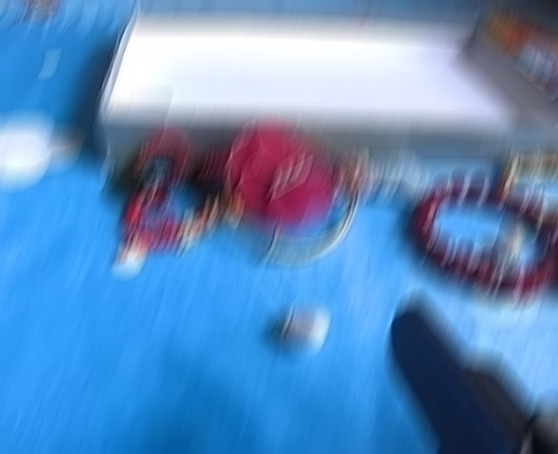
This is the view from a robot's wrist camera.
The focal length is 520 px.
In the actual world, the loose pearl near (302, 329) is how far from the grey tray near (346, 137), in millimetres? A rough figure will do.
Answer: 113 mm
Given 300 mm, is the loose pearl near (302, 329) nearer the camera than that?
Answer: yep
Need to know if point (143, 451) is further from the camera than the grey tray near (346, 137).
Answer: nope
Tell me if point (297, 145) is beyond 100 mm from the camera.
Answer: yep
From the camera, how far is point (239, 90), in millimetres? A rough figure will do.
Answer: 331 mm
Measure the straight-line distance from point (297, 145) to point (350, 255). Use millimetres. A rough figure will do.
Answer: 56 mm
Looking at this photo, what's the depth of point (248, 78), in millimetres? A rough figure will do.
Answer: 343 mm
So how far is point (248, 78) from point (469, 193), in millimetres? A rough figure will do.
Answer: 167 mm
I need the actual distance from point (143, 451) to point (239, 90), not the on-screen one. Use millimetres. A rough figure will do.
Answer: 241 mm
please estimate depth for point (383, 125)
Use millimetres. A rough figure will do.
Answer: 257 mm
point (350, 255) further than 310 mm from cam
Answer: nope
